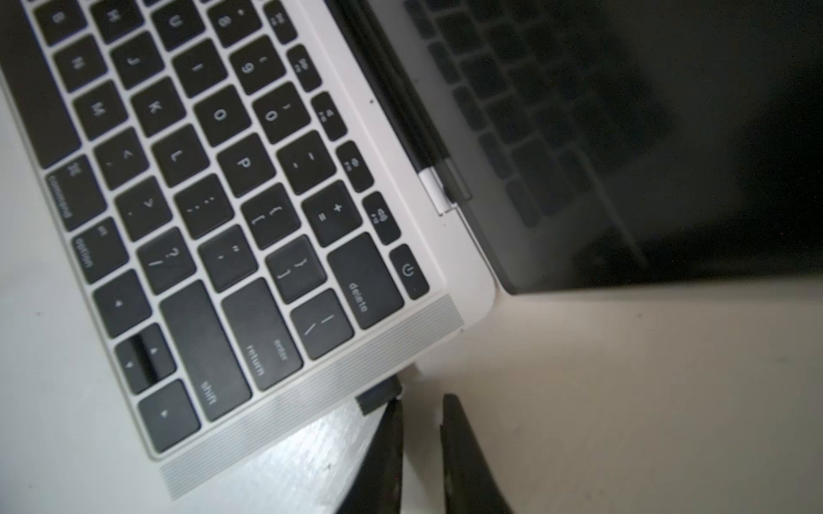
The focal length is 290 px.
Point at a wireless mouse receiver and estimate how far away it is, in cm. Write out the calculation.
Position in the image: (379, 393)
Opposite edges: (359, 407), (400, 383)
Size in the image = sqrt((400 - 359)**2 + (407 - 383)**2) = 48 px
True size ~ 1.5 cm
Distance from the camera = focal length * true size / size in the image = 290 * 1.5 / 48 = 9.1 cm
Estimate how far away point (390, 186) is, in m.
0.096
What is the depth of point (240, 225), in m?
0.094
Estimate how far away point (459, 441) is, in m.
0.075
